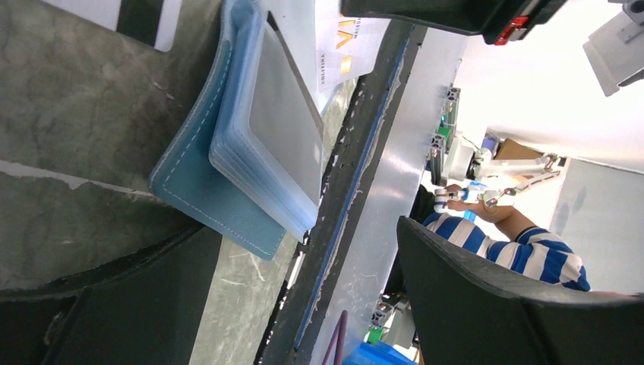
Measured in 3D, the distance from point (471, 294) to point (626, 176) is 284.1 cm.
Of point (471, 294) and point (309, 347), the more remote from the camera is point (309, 347).
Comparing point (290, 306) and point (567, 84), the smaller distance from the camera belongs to point (290, 306).
